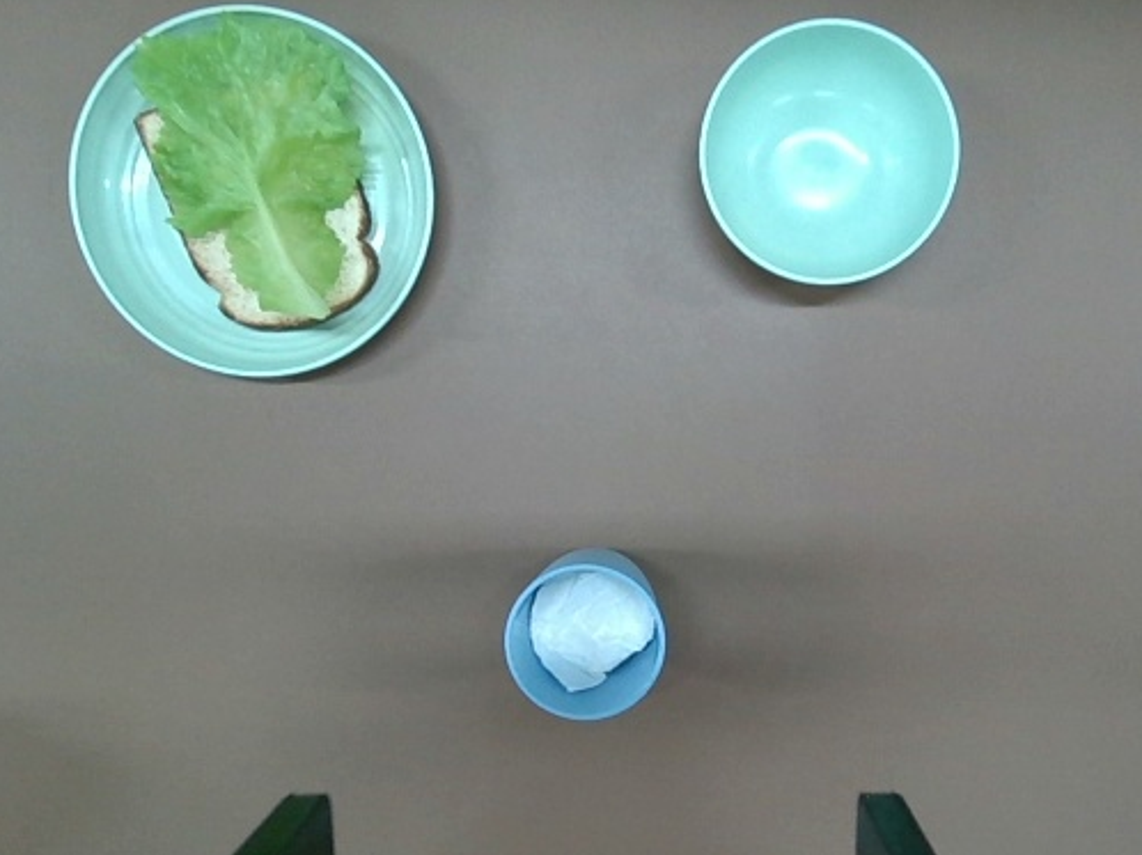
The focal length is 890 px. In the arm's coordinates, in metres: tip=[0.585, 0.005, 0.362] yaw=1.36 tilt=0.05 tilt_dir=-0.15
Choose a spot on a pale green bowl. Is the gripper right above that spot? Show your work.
Pale green bowl: pixel (831, 147)
Where the gripper would land: (635, 492)
Error right in the image ≈ 0.115 m
Error up in the image ≈ 0.197 m
Image right, in the arm's axes = (cos(yaw), sin(yaw)) = (cos(1.36), sin(1.36)) = (0.209, 0.978)
Image up, in the arm's axes = (-sin(yaw), cos(yaw)) = (-0.978, 0.209)
Move = error right × image right + error up × image up = 0.115 × (0.209, 0.978) + 0.197 × (-0.978, 0.209) = (-0.169, 0.154) m
Target = tip + move = (0.585, 0.005) + (-0.169, 0.154) = (0.416, 0.159) m
Distance to move = √((-0.169)² + 0.154²) = 0.229 m
Lined up (within 0.02 m)? 0.229 ≥ 0.02, so no
